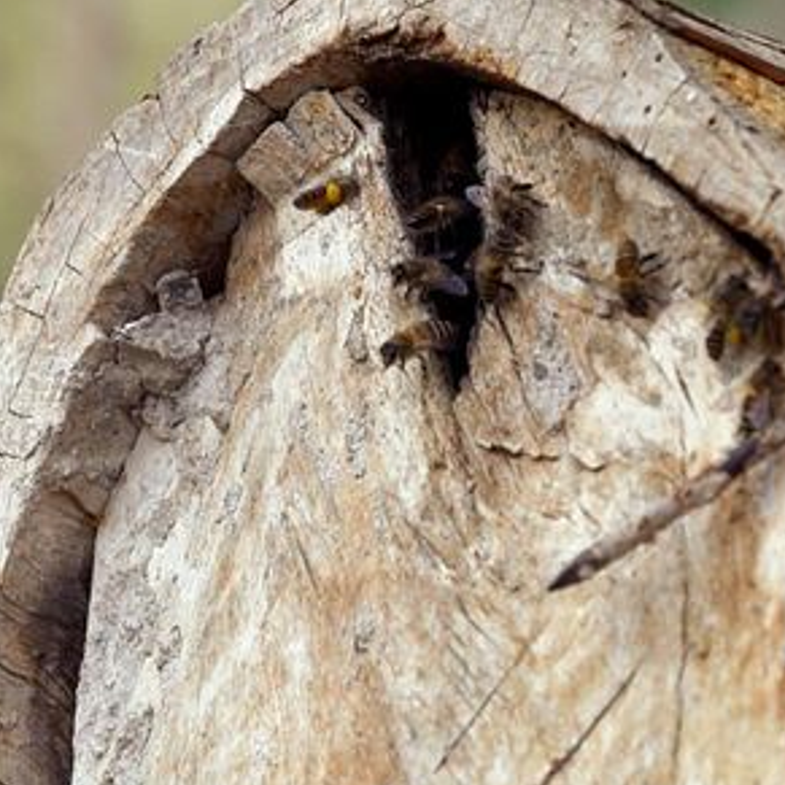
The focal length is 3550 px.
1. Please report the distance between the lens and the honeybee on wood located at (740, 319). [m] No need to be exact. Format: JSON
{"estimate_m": 0.62}
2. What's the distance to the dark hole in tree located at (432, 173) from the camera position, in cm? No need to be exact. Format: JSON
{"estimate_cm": 74}
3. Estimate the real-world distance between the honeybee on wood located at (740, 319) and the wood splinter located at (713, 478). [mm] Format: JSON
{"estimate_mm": 28}
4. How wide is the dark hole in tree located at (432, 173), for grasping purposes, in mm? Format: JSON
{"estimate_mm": 18}
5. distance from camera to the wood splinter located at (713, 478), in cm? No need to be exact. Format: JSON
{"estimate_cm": 62}
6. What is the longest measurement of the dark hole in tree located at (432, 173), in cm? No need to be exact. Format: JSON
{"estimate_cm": 7}
